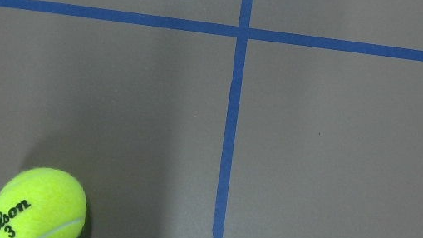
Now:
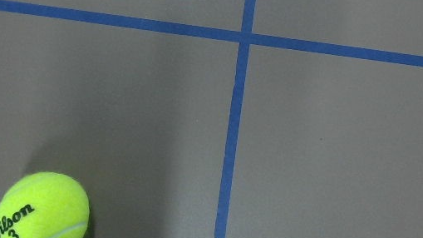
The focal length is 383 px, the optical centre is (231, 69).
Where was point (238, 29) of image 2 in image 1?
[236, 24]
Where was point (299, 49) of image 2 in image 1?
[297, 44]
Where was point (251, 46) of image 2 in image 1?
[249, 41]
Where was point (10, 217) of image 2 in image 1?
[6, 213]
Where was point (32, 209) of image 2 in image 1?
[29, 204]
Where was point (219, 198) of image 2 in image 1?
[217, 194]
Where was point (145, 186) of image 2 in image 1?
[143, 182]
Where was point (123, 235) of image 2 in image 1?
[121, 230]
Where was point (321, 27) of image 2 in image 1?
[319, 21]
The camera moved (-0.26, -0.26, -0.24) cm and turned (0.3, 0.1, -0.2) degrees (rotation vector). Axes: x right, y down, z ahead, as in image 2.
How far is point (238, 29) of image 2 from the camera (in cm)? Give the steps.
Same point in image 1: (236, 24)
Lens distortion: small
Corrected for the turn = (236, 24) rotated by (-0.3, -0.1, 0.2) degrees = (235, 26)
Shift in x = 235 - 238 = -3 px, too small to triangulate
Depth by eye ~ 36.0 cm
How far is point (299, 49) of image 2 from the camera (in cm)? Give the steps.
Same point in image 1: (297, 44)
Lens distortion: small
Corrected for the turn = (297, 44) rotated by (-0.3, -0.1, 0.2) degrees = (296, 46)
Shift in x = 296 - 299 = -3 px, too small to triangulate
Depth by eye ~ 36.1 cm
